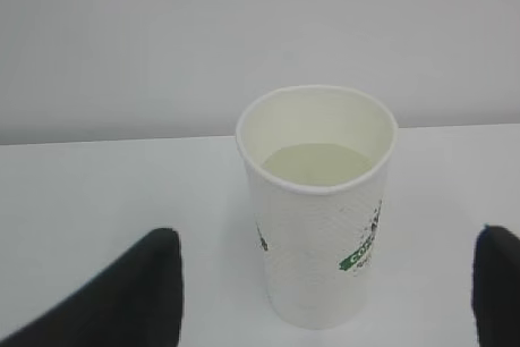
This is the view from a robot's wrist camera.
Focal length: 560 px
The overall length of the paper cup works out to thirteen centimetres.
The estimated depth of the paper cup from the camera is twenty-five centimetres.
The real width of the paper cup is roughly six centimetres.
